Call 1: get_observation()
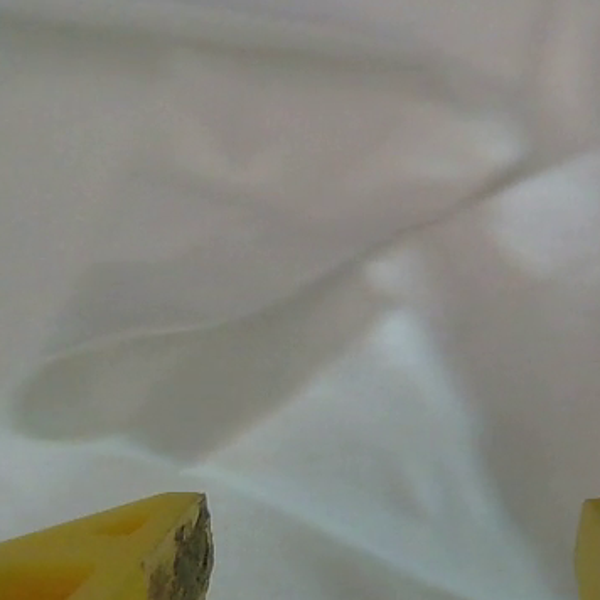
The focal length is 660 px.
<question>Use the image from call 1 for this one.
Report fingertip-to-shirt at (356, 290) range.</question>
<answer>Around 6.5 cm, I'd say.</answer>
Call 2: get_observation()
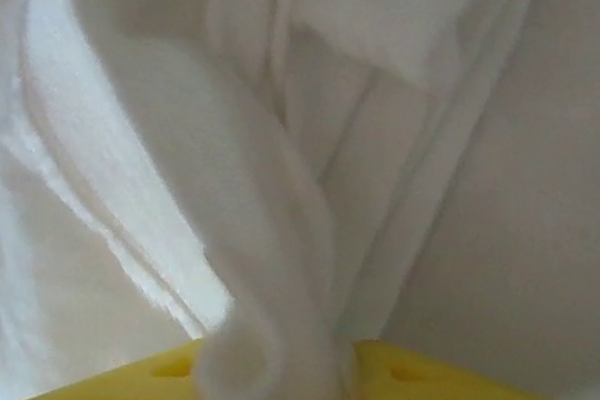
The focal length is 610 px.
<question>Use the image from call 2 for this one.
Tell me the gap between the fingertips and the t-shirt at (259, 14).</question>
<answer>Around 6.6 cm, I'd say.</answer>
